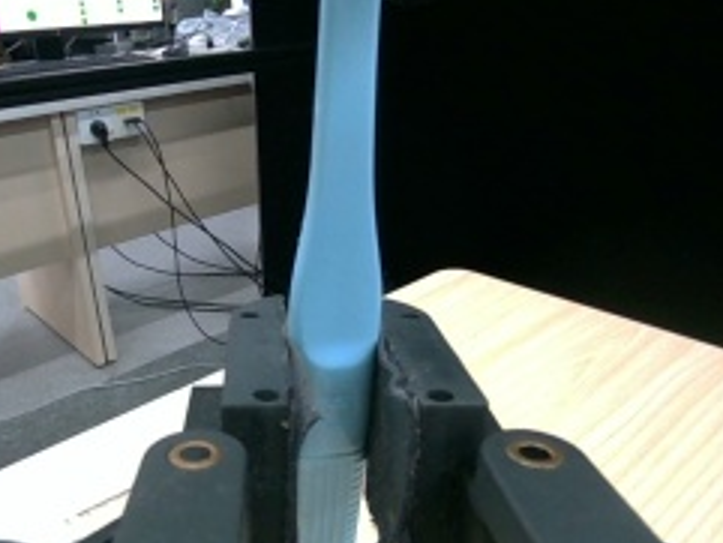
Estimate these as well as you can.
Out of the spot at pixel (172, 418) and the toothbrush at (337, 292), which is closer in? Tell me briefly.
the toothbrush at (337, 292)

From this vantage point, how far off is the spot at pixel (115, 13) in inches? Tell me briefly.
Somewhere near 66.6 in.

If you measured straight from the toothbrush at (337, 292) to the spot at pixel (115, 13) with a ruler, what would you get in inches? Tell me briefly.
Roughly 73.7 in in a straight line.

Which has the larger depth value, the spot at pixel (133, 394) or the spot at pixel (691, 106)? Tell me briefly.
The spot at pixel (133, 394) is farther.

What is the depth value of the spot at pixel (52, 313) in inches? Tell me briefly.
Close to 69.1 in.

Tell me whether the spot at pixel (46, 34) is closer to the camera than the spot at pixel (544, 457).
No

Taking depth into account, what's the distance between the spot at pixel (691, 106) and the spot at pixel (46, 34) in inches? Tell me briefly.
It's about 57.2 in.

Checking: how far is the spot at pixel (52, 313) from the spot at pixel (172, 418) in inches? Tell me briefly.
That's roughly 60.7 in.

